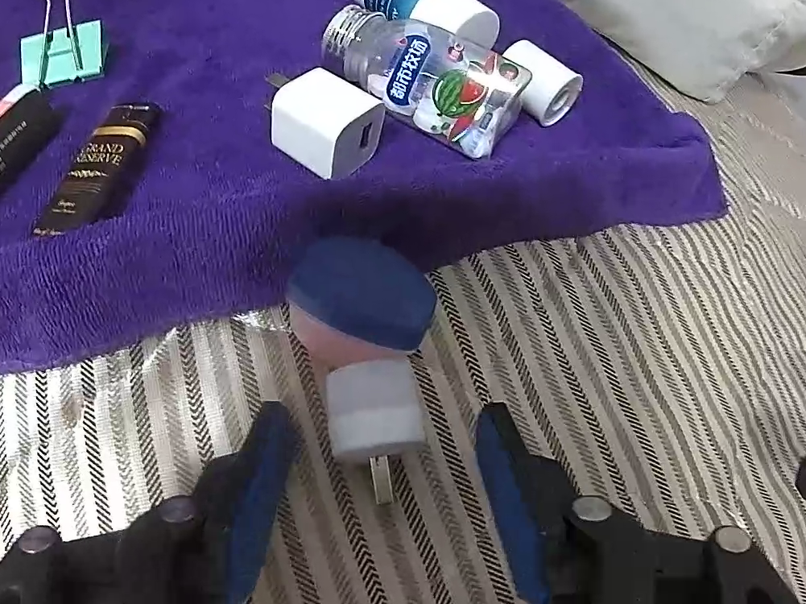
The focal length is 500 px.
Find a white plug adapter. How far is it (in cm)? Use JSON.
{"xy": [376, 423], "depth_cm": 11.1}
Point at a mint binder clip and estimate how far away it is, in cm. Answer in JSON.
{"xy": [64, 52], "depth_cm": 16.8}
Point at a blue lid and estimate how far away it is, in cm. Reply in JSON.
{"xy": [360, 306], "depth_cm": 11.0}
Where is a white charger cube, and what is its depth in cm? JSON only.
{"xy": [325, 122], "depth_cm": 14.7}
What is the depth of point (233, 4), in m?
0.223
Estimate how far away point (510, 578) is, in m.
0.113
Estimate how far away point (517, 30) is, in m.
0.250
